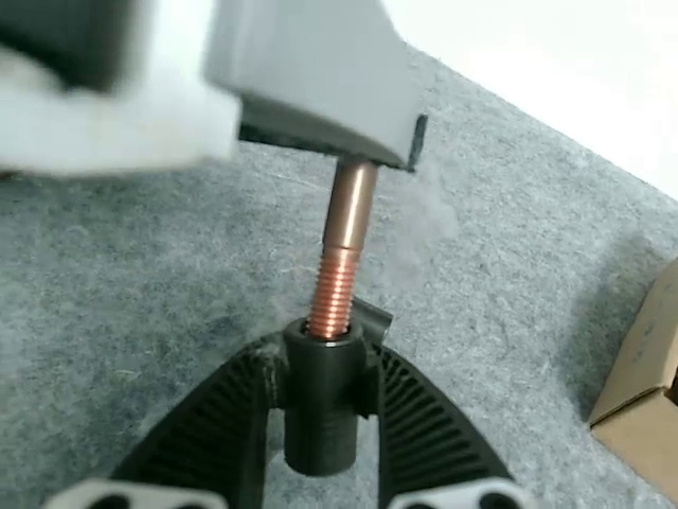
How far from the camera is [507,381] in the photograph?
242 millimetres

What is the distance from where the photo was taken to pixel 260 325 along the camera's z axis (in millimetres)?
224

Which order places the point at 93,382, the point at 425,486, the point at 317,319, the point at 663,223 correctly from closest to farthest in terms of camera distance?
the point at 425,486 → the point at 317,319 → the point at 93,382 → the point at 663,223

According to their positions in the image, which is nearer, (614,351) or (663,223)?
(614,351)

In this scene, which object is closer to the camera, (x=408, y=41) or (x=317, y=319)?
(x=317, y=319)

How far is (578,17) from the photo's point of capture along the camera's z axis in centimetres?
38.0

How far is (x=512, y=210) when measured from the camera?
13.20 inches

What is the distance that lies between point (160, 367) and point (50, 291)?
61 mm

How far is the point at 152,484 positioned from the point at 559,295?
27.0 cm

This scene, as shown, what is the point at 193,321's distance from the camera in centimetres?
21.7

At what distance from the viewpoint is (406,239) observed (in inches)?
11.35

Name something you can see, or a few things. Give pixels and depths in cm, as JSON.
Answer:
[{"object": "black sleeve", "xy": [319, 407], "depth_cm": 11.0}]

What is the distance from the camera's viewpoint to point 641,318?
28.4cm

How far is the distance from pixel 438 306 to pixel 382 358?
15.1 cm

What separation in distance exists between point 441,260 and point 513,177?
120mm

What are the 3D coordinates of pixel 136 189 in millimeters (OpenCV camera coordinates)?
(-116, -35, 257)

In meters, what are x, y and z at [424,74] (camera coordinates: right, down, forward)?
(0.064, -0.161, 0.429)

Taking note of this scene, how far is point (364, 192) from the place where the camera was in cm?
10.8
